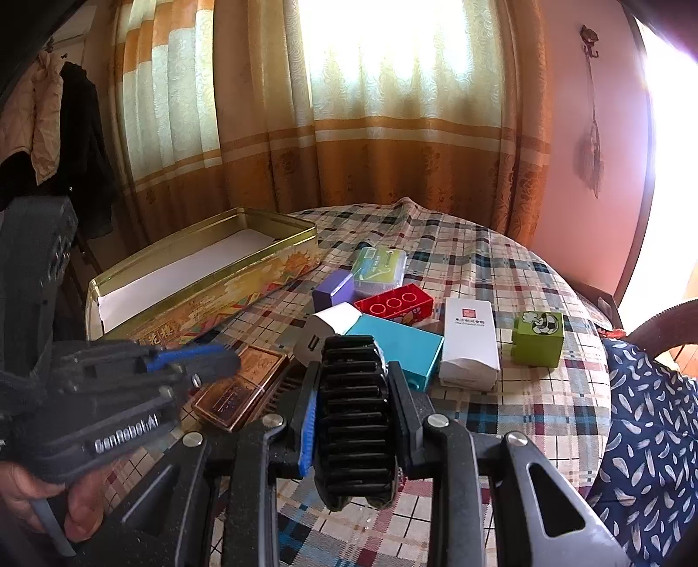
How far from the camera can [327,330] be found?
0.547 ft

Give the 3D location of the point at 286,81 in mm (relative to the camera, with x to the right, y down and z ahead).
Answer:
(-198, -660, 588)

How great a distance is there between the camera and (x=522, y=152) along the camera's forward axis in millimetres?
466

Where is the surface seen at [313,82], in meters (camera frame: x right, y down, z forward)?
(-0.107, -0.602, 0.554)

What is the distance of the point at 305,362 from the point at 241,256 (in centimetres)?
23.5

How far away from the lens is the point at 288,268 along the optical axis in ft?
0.961

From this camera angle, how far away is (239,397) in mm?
159

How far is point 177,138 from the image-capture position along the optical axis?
2.577ft

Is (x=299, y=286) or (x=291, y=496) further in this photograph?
(x=299, y=286)

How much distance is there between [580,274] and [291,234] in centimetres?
93.6

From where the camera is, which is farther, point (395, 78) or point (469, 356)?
point (395, 78)

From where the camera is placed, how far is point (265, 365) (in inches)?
7.15

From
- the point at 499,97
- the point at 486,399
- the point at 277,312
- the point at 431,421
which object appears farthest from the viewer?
the point at 499,97

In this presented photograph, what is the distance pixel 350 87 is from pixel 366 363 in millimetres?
787

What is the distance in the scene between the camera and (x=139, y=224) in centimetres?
116.5

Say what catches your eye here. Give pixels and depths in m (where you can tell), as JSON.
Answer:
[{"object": "worktop", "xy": [524, 393], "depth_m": 0.152}, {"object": "charger", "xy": [324, 331]}, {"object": "black comb", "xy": [355, 418], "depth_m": 0.087}, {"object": "gold tin", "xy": [208, 270]}]

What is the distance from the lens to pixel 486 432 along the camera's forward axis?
0.135m

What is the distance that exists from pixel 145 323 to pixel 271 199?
2.433 ft
